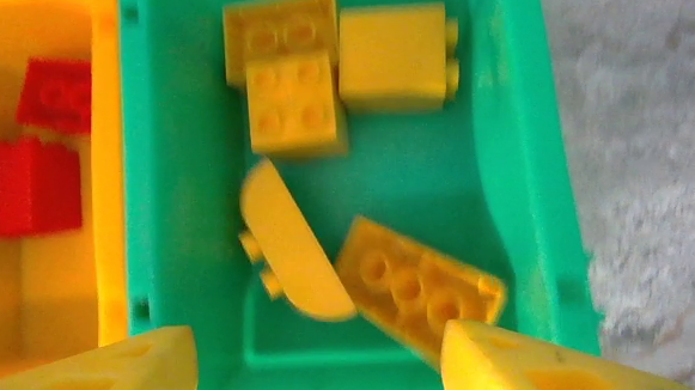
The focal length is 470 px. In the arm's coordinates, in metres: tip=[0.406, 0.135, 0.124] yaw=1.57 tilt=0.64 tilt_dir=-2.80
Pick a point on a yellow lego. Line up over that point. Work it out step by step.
Yellow lego: at (406, 287)
Spot straight below the gripper: (370, 301)
Error right in the image ≈ 0.012 m
Error up in the image ≈ 0.005 m
Image right, in the arm's axes = (cos(yaw), sin(yaw)) = (cos(1.57), sin(1.57)) = (0.001, 1.000)
Image up, in the arm's axes = (-sin(yaw), cos(yaw)) = (-1.000, 0.001)
Move = error right × image right + error up × image up = 0.012 × (0.001, 1.000) + 0.005 × (-1.000, 0.001) = (-0.005, 0.012) m
New position = tip + move = (0.406, 0.135) + (-0.005, 0.012) = (0.401, 0.147) m
Distance to move = √((-0.005)² + 0.012²) = 0.013 m
Lined up to begin with (within 0.02 m)? 0.013 < 0.02, so yes
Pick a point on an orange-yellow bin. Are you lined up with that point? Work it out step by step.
Orange-yellow bin: at (16, 305)
Spot straight below the gripper: (370, 301)
Error right in the image ≈ -0.175 m
Error up in the image ≈ -0.007 m
Image right, in the arm's axes = (cos(yaw), sin(yaw)) = (cos(1.57), sin(1.57)) = (0.001, 1.000)
Image up, in the arm's axes = (-sin(yaw), cos(yaw)) = (-1.000, 0.001)
Move = error right × image right + error up × image up = -0.175 × (0.001, 1.000) + (-0.007) × (-1.000, 0.001) = (0.007, -0.175) m
New position = tip + move = (0.406, 0.135) + (0.007, -0.175) = (0.413, -0.040) m
Distance to move = √(0.007² + (-0.175)²) = 0.175 m
Lined up (within 0.02 m)? 0.175 ≥ 0.02, so no
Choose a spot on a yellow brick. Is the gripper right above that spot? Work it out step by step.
Yellow brick: at (294, 108)
Spot straight below the gripper: (370, 301)
Error right in the image ≈ -0.023 m
Error up in the image ≈ 0.069 m
Image right, in the arm's axes = (cos(yaw), sin(yaw)) = (cos(1.57), sin(1.57)) = (0.001, 1.000)
Image up, in the arm's axes = (-sin(yaw), cos(yaw)) = (-1.000, 0.001)
Move = error right × image right + error up × image up = -0.023 × (0.001, 1.000) + 0.069 × (-1.000, 0.001) = (-0.069, -0.023) m
New position = tip + move = (0.406, 0.135) + (-0.069, -0.023) = (0.337, 0.112) m
Distance to move = √((-0.069)² + (-0.023)²) = 0.073 m
Lined up (within 0.02 m)? 0.073 ≥ 0.02, so no
